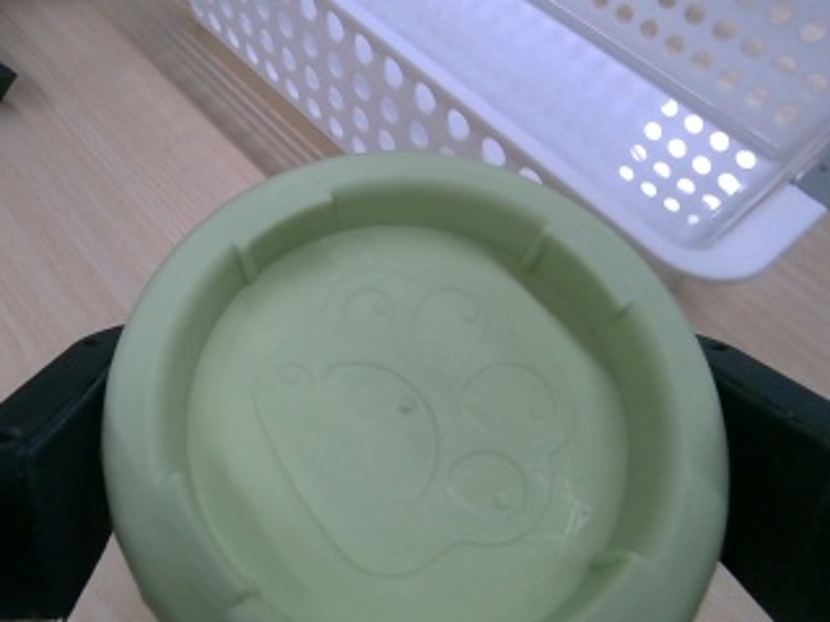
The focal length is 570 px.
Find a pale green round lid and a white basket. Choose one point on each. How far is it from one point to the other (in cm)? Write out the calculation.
Pale green round lid: at (413, 441), depth ≈ 7.5 cm
White basket: at (494, 81), depth ≈ 26.2 cm
Gap across the image ≈ 13.9 cm
Depth gap = 26.2 - 7.5 = 18.7 cm
Straight-line distance = √(gap across the image² + depth gap²) = √(13.9² + 18.7²) = 23.3 cm
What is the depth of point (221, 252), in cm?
7.9
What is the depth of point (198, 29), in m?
0.276
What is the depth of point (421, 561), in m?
0.069
